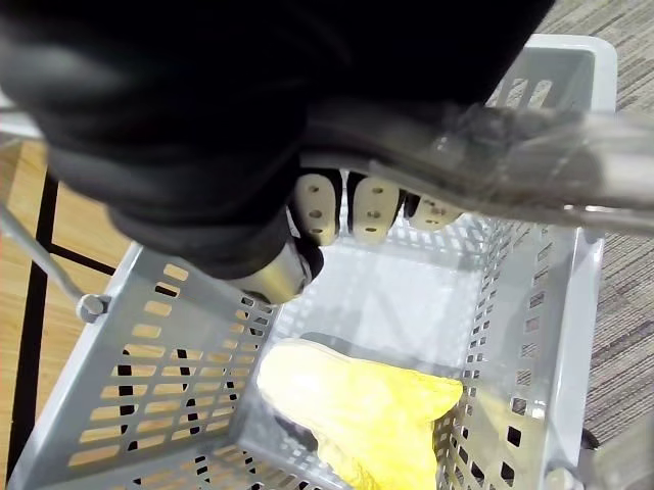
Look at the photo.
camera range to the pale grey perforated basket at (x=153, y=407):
24.3 centimetres
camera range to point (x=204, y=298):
26.6 centimetres
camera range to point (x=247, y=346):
33.1 centimetres
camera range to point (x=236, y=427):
33.5 centimetres
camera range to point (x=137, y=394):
22.9 centimetres
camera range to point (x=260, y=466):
31.2 centimetres
